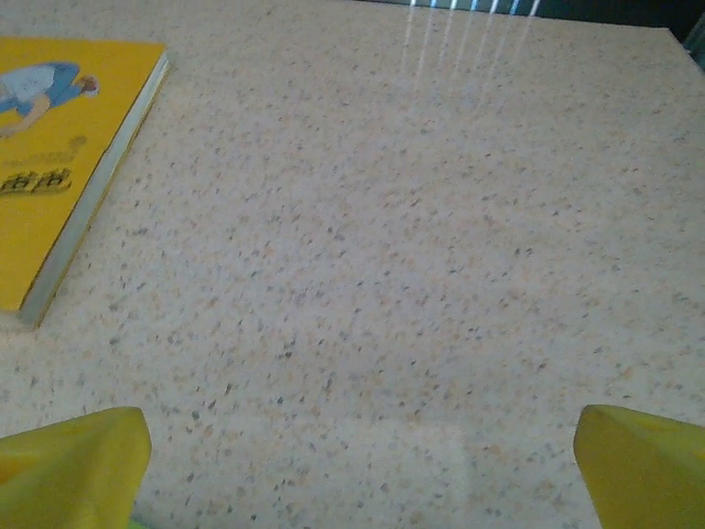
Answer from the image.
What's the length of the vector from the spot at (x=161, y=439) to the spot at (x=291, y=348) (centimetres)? 6.0 centimetres.
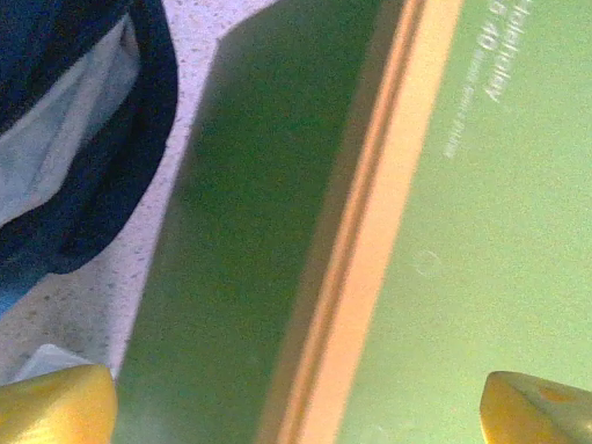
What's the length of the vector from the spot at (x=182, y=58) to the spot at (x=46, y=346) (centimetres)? 18.7 centimetres.
